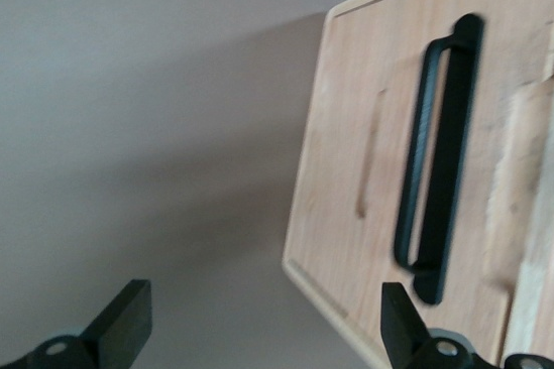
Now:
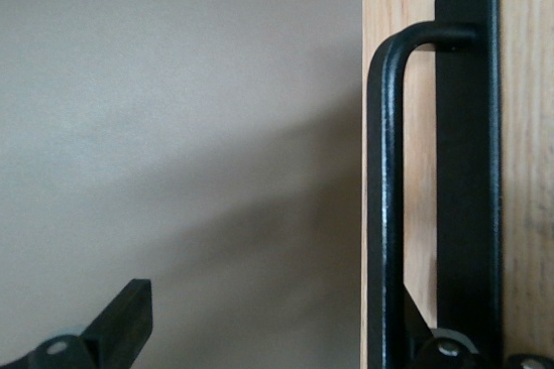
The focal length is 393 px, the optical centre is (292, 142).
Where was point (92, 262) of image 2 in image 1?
out of view
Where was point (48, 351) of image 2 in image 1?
on the gripper
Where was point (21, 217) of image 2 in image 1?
out of view
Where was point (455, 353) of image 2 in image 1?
on the gripper
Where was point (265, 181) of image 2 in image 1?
[123, 104]
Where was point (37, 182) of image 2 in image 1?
out of view
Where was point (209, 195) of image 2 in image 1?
[67, 107]
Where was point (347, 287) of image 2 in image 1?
[188, 205]
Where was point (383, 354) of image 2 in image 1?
on the gripper
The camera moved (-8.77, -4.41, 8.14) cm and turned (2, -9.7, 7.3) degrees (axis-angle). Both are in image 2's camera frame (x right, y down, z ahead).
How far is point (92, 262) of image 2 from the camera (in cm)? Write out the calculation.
Same point in image 1: out of view, so can't triangulate
Depth: about 32.9 cm
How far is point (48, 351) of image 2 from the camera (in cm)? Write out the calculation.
Same point in image 1: it moves with the camera, so can't triangulate
Depth: about 9.9 cm
